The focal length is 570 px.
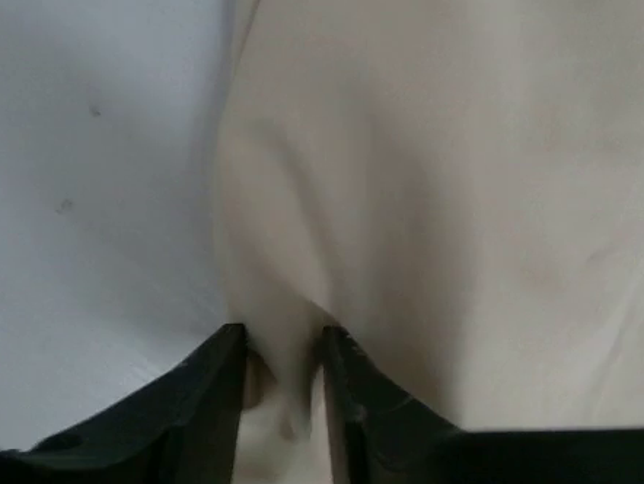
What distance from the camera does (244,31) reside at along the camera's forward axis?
0.130m

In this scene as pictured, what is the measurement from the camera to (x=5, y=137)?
13.5 cm

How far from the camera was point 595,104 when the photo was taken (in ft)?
0.459

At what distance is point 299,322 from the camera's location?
145 millimetres

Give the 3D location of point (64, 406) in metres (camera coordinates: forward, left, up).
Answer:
(0.155, 0.072, -0.046)

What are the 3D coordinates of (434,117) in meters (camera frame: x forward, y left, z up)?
(0.134, -0.026, 0.029)

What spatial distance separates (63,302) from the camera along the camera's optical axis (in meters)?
0.147

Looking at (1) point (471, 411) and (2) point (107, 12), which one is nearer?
(2) point (107, 12)

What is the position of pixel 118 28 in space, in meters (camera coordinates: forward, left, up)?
(0.132, 0.046, 0.049)

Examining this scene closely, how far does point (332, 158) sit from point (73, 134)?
6.2 cm

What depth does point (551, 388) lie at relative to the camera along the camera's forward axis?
0.159 meters

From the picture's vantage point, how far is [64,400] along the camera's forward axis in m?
0.155

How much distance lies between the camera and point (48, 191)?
13.9cm

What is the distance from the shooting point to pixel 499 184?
0.141 metres

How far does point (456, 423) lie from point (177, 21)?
12.6cm

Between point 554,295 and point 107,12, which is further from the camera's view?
point 554,295

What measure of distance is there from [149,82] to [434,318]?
91mm

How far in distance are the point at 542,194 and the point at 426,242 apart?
3.2 cm

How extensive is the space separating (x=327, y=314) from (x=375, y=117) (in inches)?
1.96

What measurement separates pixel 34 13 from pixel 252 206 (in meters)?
0.065
